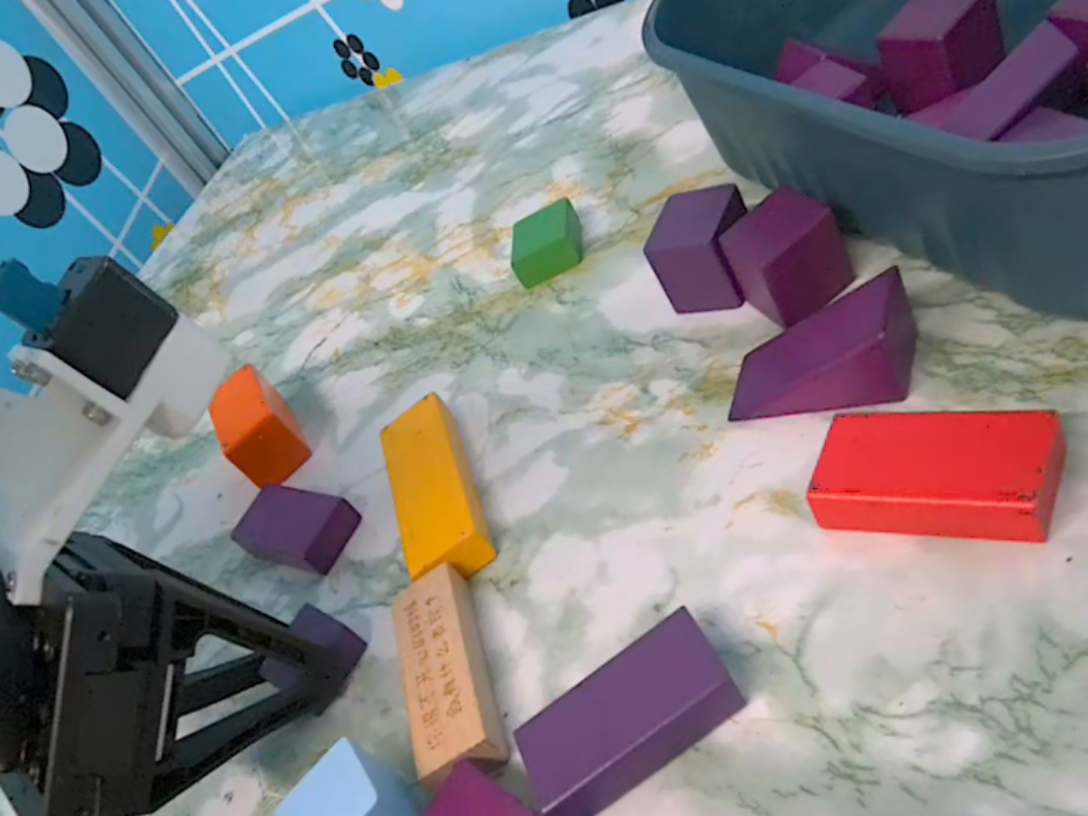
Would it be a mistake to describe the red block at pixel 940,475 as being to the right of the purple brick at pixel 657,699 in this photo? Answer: no
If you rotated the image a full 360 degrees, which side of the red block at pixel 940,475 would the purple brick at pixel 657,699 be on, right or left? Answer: left
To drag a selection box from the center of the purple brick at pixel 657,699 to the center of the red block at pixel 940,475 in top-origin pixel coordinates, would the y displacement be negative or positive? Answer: negative
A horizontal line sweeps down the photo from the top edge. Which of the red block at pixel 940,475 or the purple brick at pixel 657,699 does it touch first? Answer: the red block
